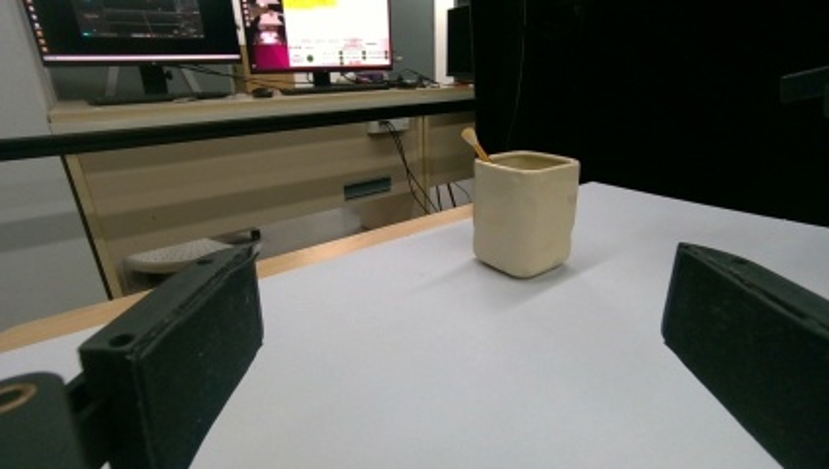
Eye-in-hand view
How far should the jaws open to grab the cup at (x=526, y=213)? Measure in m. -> 0.095 m
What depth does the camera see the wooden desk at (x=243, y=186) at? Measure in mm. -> 1390 mm
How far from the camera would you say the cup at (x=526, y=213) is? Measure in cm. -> 37.8 cm
